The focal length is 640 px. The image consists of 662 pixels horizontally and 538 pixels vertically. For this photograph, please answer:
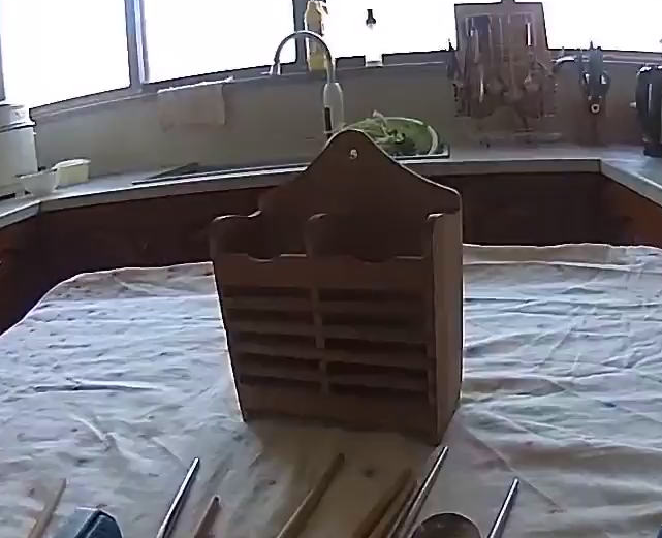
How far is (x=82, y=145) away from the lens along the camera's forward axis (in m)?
2.137

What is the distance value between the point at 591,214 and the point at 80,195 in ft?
4.162

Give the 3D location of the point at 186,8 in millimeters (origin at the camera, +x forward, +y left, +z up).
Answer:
(2163, 539, 959)

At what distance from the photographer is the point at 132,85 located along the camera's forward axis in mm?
2229

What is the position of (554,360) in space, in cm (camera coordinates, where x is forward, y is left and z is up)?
(46.8, -17.2, -7.0)

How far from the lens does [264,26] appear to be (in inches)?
83.84

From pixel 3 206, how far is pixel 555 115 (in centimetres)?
156.7

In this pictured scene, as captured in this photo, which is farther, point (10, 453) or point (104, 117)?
point (104, 117)

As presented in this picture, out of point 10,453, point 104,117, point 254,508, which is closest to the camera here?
point 254,508

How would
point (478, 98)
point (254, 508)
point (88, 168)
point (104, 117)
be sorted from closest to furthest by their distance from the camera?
point (254, 508) → point (478, 98) → point (88, 168) → point (104, 117)

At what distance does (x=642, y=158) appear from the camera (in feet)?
4.311

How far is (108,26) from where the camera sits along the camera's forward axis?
7.234 feet

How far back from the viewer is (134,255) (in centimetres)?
159.1

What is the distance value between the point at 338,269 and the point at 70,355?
1.126ft

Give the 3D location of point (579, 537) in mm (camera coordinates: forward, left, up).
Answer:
(271, -119, -129)

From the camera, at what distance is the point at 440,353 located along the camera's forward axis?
14.59 inches

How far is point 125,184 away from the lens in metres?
1.669

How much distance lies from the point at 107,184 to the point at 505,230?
1085 millimetres

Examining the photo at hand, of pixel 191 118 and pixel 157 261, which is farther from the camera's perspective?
pixel 191 118

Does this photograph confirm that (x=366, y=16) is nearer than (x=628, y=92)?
No

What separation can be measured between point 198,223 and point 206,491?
1.244 m

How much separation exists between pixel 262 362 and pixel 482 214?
109.5 centimetres

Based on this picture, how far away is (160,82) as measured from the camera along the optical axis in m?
2.215
